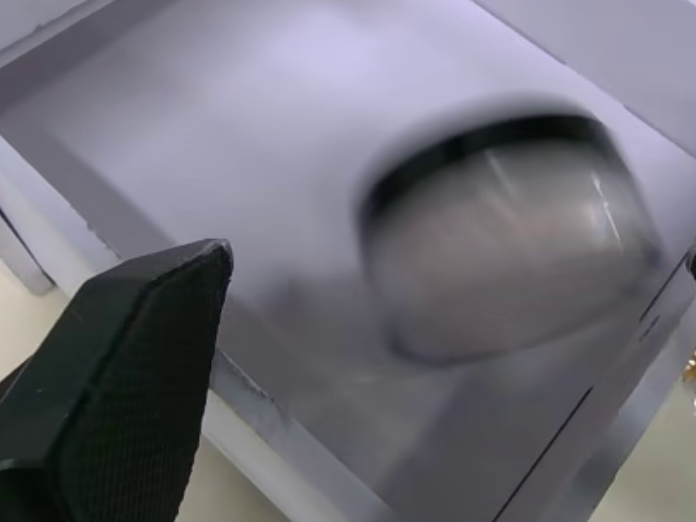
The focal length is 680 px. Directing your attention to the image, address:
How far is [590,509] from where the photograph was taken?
0.096 metres

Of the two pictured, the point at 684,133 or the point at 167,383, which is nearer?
the point at 167,383

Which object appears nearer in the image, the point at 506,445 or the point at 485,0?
the point at 506,445

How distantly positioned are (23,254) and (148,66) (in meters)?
0.061

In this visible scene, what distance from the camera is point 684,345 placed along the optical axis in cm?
10.7

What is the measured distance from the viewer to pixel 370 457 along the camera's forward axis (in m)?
0.137

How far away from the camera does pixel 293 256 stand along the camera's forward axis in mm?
158

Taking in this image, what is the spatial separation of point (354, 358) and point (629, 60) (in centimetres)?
10.5

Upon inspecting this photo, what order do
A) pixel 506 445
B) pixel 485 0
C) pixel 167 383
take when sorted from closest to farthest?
1. pixel 167 383
2. pixel 506 445
3. pixel 485 0

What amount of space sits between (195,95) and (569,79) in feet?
0.337

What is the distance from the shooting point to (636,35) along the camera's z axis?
16.3cm

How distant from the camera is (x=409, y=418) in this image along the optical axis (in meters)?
0.141

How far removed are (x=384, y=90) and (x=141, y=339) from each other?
0.125 metres

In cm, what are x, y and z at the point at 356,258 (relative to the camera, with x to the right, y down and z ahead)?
(0.2, -0.1, 15.7)

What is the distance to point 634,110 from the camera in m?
0.177

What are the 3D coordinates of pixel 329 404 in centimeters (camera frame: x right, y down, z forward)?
(-0.4, 2.9, 14.2)

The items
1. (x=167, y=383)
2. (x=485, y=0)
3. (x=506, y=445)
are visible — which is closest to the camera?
(x=167, y=383)

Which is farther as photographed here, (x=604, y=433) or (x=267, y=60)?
(x=267, y=60)

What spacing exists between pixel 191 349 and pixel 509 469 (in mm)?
77

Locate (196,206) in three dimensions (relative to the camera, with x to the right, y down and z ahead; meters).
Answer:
(-0.036, -0.013, 0.164)

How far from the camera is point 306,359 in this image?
0.480 feet

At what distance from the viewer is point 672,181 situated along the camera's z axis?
17.0 cm

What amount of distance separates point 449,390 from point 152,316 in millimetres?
84
